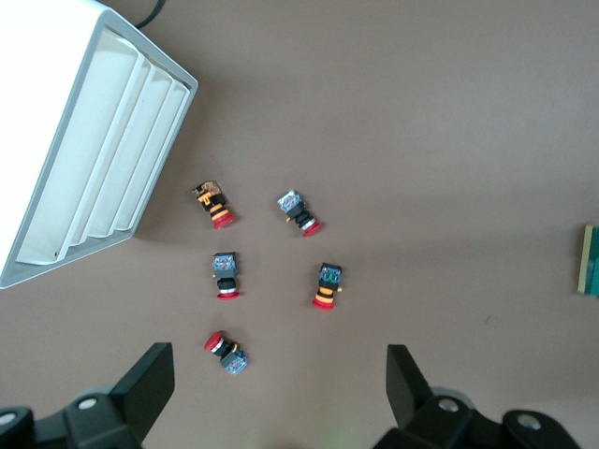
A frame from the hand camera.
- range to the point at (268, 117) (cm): 59.6
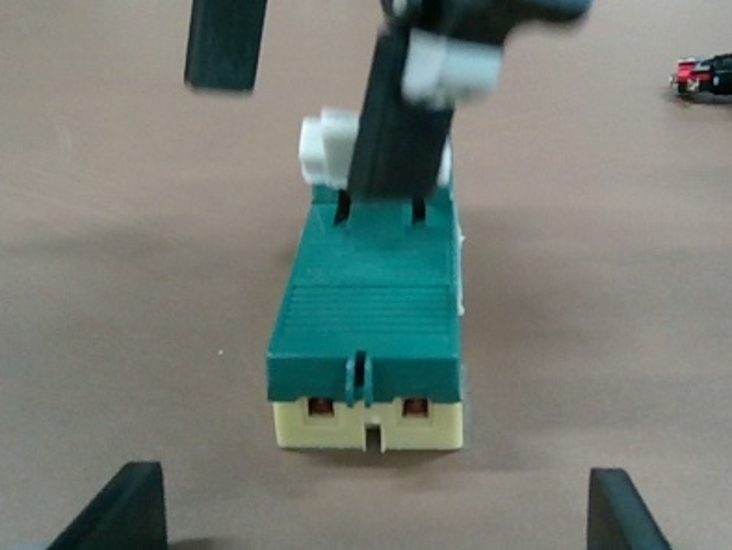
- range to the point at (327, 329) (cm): 16.4
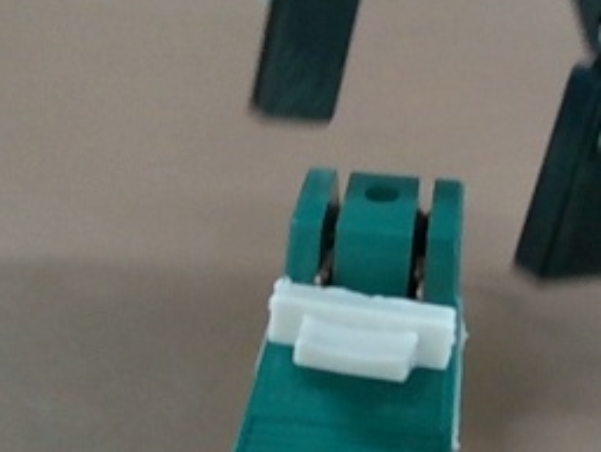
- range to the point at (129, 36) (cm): 43.9
